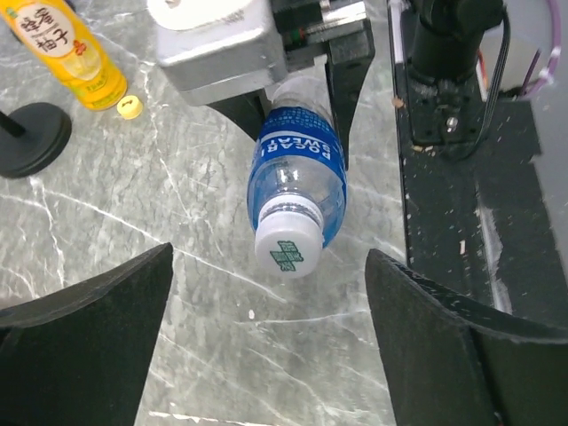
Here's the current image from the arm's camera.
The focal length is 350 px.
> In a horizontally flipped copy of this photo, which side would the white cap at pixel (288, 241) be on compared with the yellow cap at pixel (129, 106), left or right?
left
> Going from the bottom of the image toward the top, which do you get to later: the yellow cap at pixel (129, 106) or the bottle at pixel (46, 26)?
the bottle
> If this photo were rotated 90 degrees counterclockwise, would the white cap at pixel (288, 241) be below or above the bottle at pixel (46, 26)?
above
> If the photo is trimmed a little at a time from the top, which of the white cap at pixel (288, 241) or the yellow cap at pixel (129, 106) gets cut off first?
the yellow cap
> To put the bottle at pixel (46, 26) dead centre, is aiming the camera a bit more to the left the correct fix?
yes
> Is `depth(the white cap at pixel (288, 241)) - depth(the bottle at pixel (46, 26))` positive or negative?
negative
